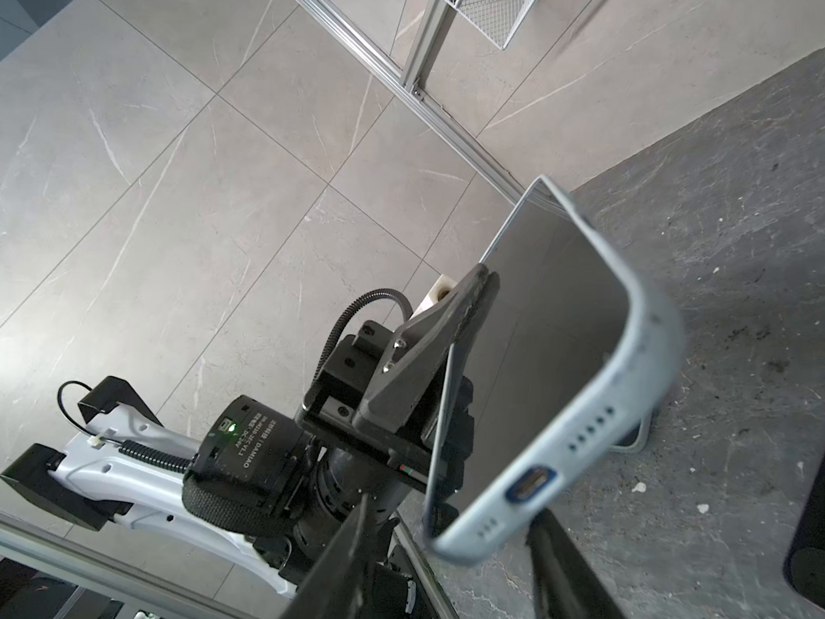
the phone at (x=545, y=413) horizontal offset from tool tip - Right 0.017 metres.
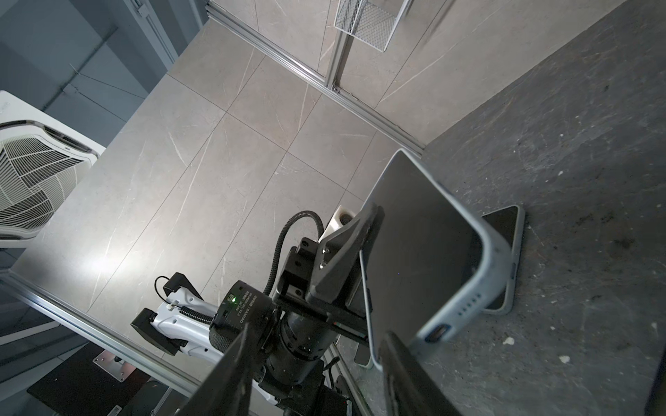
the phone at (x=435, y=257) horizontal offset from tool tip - Right 0.048 metres.
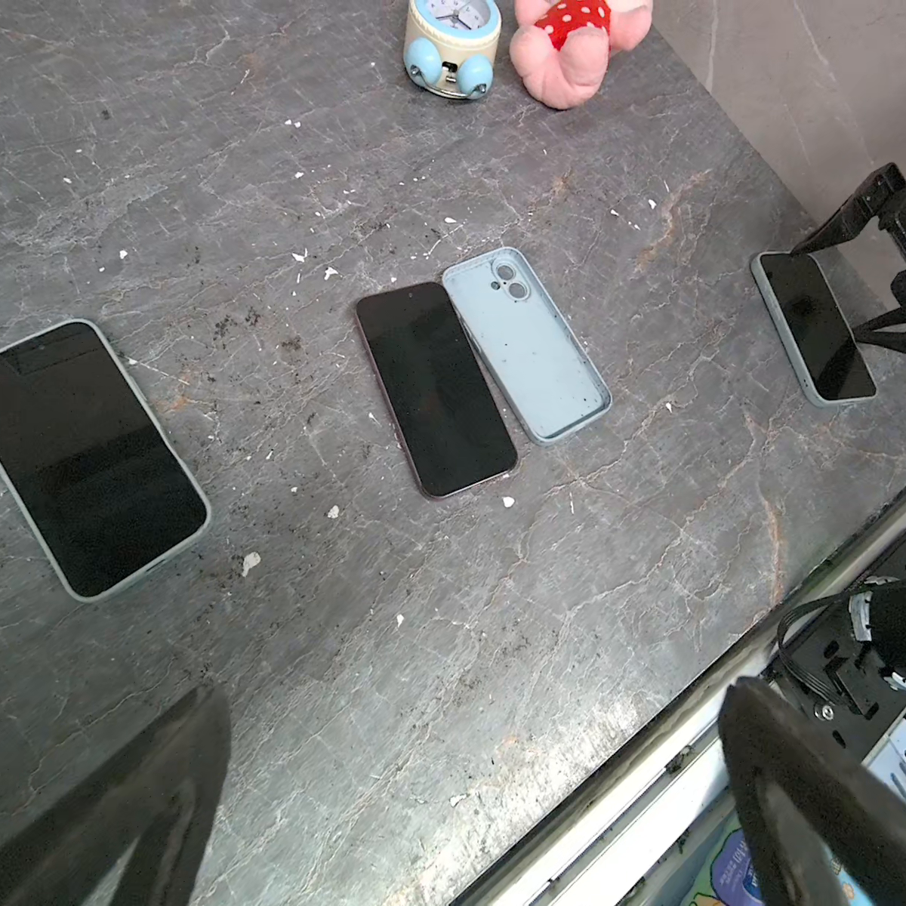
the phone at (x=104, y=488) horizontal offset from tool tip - Left 0.200 metres.
